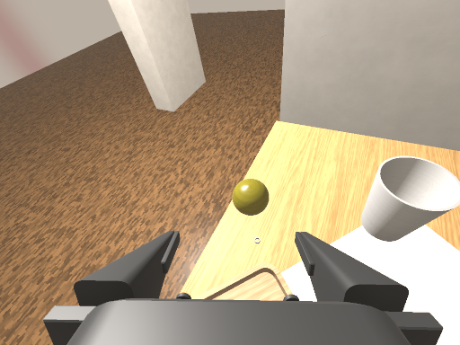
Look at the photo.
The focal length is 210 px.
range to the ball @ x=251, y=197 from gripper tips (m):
0.227
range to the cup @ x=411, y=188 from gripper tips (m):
0.326
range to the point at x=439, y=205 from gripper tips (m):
0.307
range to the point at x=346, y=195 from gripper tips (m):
0.346
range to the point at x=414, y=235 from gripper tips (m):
0.356
